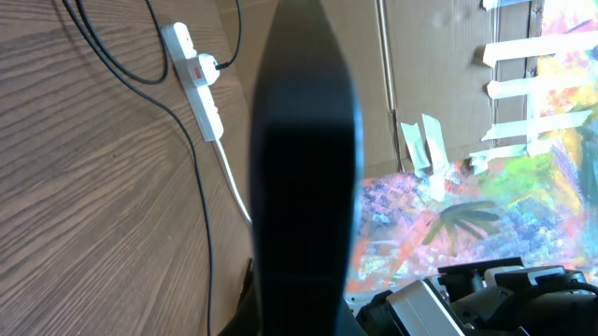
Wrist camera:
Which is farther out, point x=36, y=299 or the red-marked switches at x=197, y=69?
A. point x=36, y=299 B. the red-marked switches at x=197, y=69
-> B
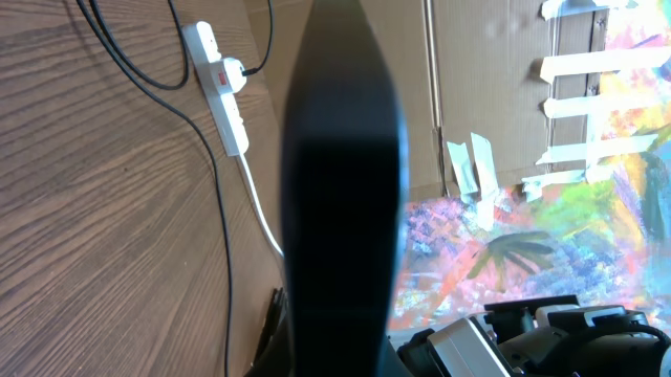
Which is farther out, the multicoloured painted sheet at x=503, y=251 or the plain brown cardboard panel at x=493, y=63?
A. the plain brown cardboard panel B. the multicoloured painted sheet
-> B
